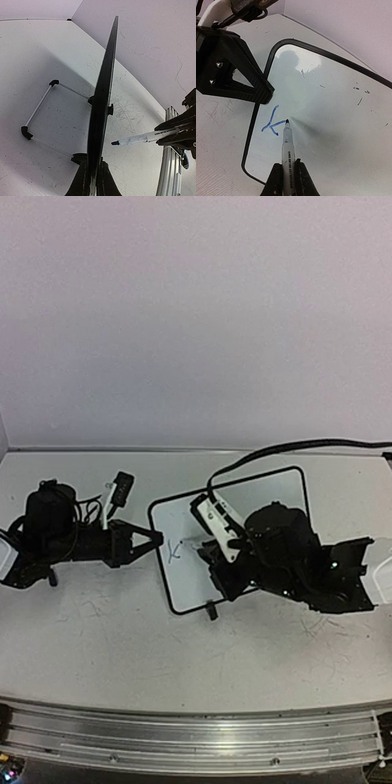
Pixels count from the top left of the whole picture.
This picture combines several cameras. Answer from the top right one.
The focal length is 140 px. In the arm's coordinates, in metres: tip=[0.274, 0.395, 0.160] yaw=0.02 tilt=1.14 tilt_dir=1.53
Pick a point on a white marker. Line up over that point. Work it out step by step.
White marker: at (287, 151)
Spot straight below the gripper: (291, 169)
Gap right in the picture ≈ -0.003 m
Gap up in the picture ≈ 0.012 m
Picture right, in the arm's axes = (cos(yaw), sin(yaw)) = (cos(0.02), sin(0.02)) = (1.000, 0.020)
Picture up, in the arm's axes = (-sin(yaw), cos(yaw)) = (-0.020, 1.000)
Move = gap right × picture right + gap up × picture up = -0.003 × (1.000, 0.020) + 0.012 × (-0.020, 1.000) = (-0.003, 0.012) m
Goal = tip + move = (0.274, 0.395) + (-0.003, 0.012) = (0.271, 0.407) m
Length of the move = √((-0.003)² + 0.012²) = 0.012 m
Lined up to begin with (within 0.02 m)? 0.012 < 0.02, so yes
